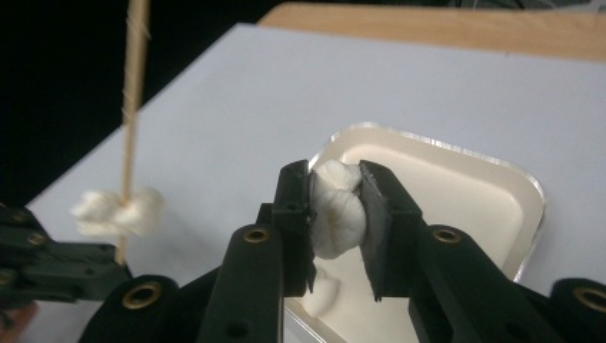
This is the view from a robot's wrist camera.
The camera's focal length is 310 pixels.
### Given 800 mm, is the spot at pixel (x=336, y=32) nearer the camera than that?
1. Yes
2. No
1. Yes

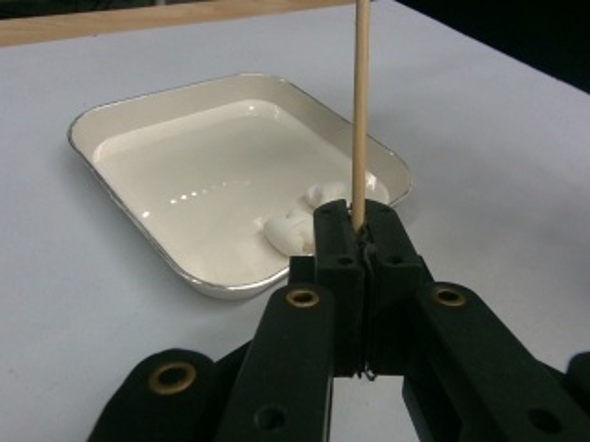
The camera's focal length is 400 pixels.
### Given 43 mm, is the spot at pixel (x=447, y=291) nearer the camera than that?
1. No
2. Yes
1. No

